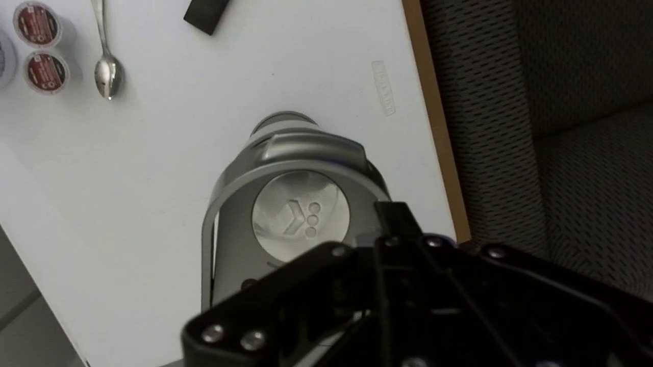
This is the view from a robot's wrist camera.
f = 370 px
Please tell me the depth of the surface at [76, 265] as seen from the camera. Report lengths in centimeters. roughly 56.0 cm
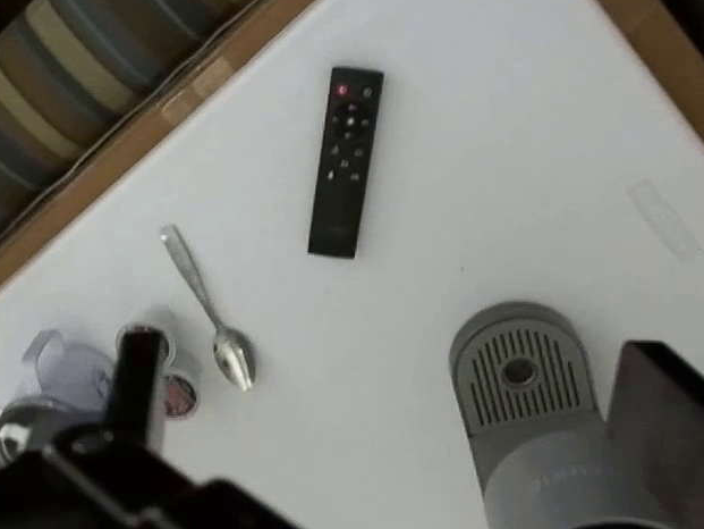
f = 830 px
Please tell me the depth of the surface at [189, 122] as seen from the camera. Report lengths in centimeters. roughly 66.3 cm
